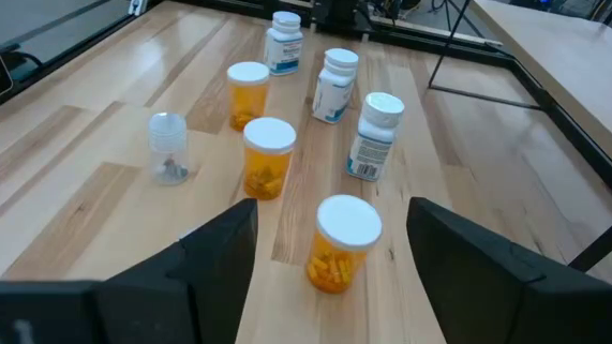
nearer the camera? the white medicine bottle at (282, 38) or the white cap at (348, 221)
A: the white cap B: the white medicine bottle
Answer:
A: the white cap
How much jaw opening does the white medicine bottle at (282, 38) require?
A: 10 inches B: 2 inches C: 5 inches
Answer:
B: 2 inches
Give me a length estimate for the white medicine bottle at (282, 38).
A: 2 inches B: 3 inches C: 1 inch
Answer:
B: 3 inches
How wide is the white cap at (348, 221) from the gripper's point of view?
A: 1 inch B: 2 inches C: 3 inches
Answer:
B: 2 inches
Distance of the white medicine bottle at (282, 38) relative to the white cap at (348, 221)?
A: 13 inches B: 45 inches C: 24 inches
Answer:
A: 13 inches
